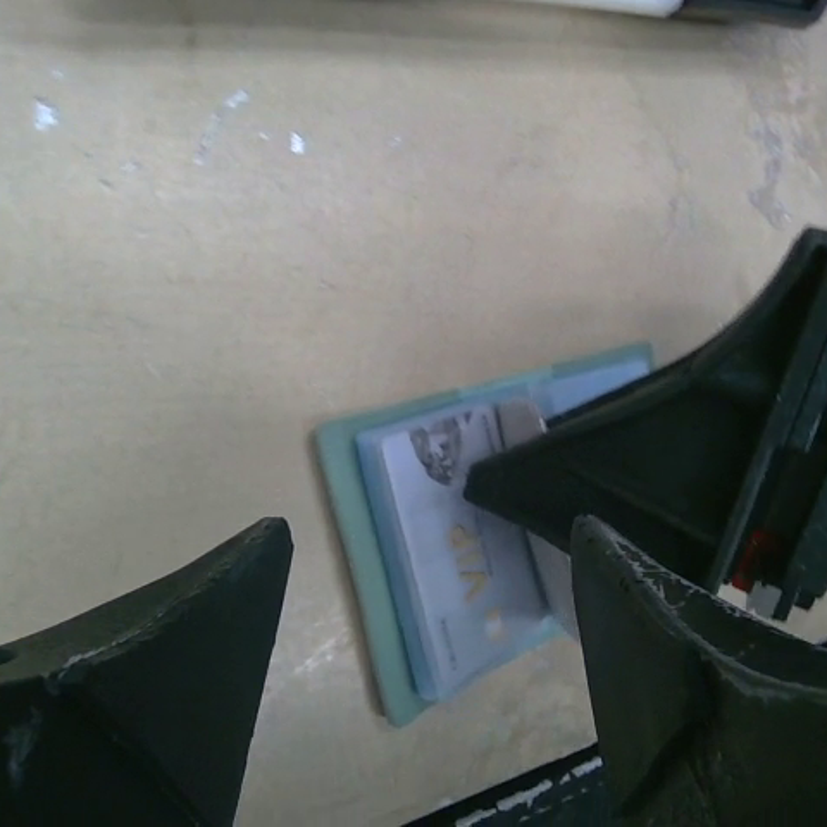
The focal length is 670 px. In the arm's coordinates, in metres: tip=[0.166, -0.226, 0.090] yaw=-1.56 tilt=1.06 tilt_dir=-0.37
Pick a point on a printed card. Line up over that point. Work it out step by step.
Printed card: pixel (466, 552)
Going straight down, the gripper lands at: (301, 521)
Error right in the picture: about 0.055 m
Error up in the picture: about -0.012 m
Picture right, in the arm's axes = (cos(yaw), sin(yaw)) = (cos(-1.56), sin(-1.56)) = (0.011, -1.000)
Picture up, in the arm's axes = (-sin(yaw), cos(yaw)) = (1.000, 0.011)
Move = error right * picture right + error up * picture up = 0.055 * (0.011, -1.000) + (-0.012) * (1.000, 0.011) = (-0.011, -0.055) m
Target = tip + move = (0.166, -0.226) + (-0.011, -0.055) = (0.155, -0.281) m
Length of the move = sqrt((-0.011)^2 + (-0.055)^2) = 0.056 m
Lined up to begin with (within 0.02 m)? 0.056 >= 0.02, so no
